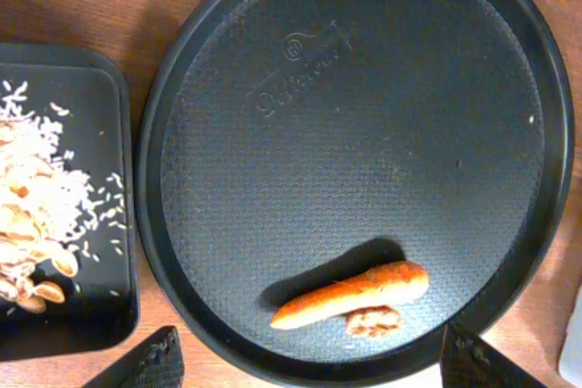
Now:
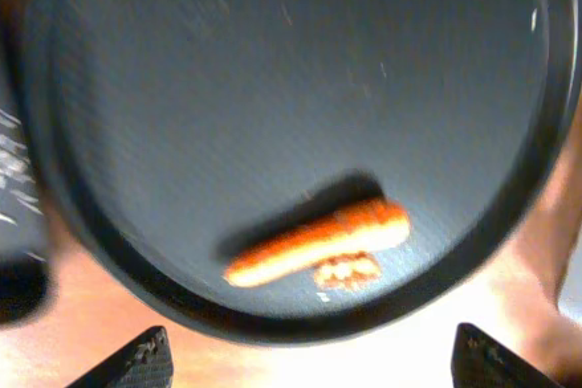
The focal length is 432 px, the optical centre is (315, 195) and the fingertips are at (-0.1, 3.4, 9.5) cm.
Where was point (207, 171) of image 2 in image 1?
[265, 232]
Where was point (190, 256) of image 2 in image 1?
[241, 302]
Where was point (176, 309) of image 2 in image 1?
[223, 346]
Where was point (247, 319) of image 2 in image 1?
[280, 361]
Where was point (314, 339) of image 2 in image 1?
[337, 385]
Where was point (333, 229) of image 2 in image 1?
[364, 285]
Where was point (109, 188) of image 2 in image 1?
[186, 241]
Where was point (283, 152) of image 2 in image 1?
[328, 220]
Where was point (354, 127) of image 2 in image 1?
[385, 201]
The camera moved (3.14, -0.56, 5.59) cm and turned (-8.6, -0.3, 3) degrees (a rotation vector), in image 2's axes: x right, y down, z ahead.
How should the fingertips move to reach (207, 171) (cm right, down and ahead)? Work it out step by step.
Same point in image 1: (265, 232)
Lens distortion: small
Without the rotation = (265, 232) rotated by (8.6, 0.3, -3) degrees = (268, 170)
Disparity in x = 268 - 207 = 61 px
Pixels from centre = 268 - 315 = -47 px
Depth = (focal length * move right - pixels from centre * move ahead) / disparity = (432 * 3.14 - (-47) * 5.59) / 61 = (1356.48 - (-262.73)) / 61 = 1619.21 / 61 = 26.5 cm
Right of the camera = (x - centre x) * depth / focal length = (207 - 315) * 26.5 / 432 = -6.6 cm
Down from the camera = (y - centre y) * depth / focal length = (171 - 195) * 26.5 / 432 = -1.5 cm
Offset = (right, down, depth) - fingertips = (-6.6, -1.5, 26.5) - (-0.1, 3.4, 9.5) = (-6.5, -4.9, 17.0) cm
Would the fingertips close on that exact spot? no
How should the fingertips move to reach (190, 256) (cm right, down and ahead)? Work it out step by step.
Same point in image 1: (241, 302)
Lens distortion: small
Without the rotation = (241, 302) rotated by (8.6, 0.3, -3) degrees = (249, 239)
Disparity in x = 249 - 190 = 59 px
Pixels from centre = 249 - 315 = -66 px
Depth = (focal length * move right - pixels from centre * move ahead) / disparity = (432 * 3.14 - (-66) * 5.59) / 59 = (1356.48 - (-368.94)) / 59 = 1725.42 / 59 = 29.2 cm
Right of the camera = (x - centre x) * depth / focal length = (190 - 315) * 29.2 / 432 = -8.4 cm
Down from the camera = (y - centre y) * depth / focal length = (256 - 195) * 29.2 / 432 = 4.1 cm
Offset = (right, down, depth) - fingertips = (-8.4, 4.1, 29.2) - (-0.1, 3.4, 9.5) = (-8.3, 0.7, 19.7) cm
Would the fingertips close on that exact spot? no
